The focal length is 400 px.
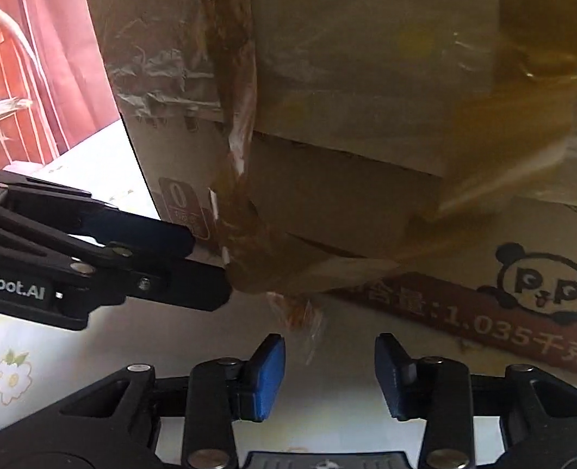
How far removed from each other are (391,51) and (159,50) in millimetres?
112

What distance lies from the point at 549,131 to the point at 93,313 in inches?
9.87

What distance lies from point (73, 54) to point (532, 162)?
1.884 feet

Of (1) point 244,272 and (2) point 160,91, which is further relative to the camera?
(2) point 160,91

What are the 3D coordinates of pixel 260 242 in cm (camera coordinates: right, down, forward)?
(-1.1, 0.3, 15.2)

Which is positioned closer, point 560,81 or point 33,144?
point 560,81

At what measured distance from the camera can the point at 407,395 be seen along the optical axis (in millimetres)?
92

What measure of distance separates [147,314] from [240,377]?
148 mm

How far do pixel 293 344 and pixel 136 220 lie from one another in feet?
0.34

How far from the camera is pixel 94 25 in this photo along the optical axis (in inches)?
7.29

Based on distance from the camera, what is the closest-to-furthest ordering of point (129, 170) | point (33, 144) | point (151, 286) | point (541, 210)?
1. point (541, 210)
2. point (151, 286)
3. point (129, 170)
4. point (33, 144)

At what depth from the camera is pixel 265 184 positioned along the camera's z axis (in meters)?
0.16

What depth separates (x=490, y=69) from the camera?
9.5 cm

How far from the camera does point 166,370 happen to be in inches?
7.54

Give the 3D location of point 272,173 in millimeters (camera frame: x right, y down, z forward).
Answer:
(-6, -23, 154)

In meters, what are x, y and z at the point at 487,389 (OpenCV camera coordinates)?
(0.047, 0.037, 0.084)

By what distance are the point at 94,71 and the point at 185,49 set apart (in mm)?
450

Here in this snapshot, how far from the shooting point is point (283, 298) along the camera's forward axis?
7.65 inches

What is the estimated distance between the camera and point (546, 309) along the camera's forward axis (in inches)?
5.29

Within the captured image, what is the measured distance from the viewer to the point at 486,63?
9.5 centimetres

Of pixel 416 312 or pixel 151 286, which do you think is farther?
pixel 416 312

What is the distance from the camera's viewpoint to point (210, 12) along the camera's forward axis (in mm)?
137

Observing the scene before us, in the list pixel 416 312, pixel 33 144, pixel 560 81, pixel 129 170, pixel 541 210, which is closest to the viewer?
pixel 560 81
